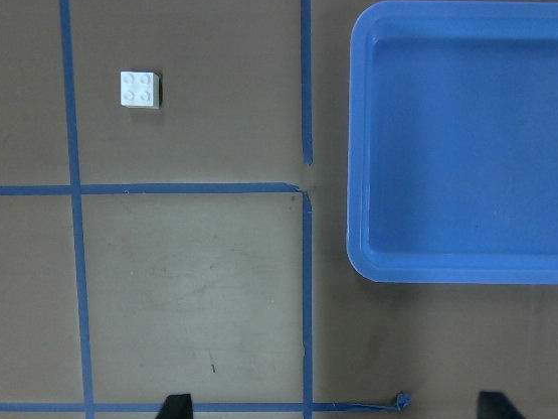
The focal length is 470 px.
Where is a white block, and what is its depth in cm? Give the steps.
Pixel: (139, 87)
Endpoints: (121, 90), (158, 90)
Size in pixels = 158 - 121 = 37 px
True size ≈ 3.5 cm
Distance from the camera = focal length * true size / size in pixels = 470 * 3.5 / 37 = 44.5 cm
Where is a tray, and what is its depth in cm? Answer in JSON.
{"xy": [485, 162], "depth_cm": 47.6}
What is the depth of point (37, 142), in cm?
47.9
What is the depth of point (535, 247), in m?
0.486
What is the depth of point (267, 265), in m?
0.493
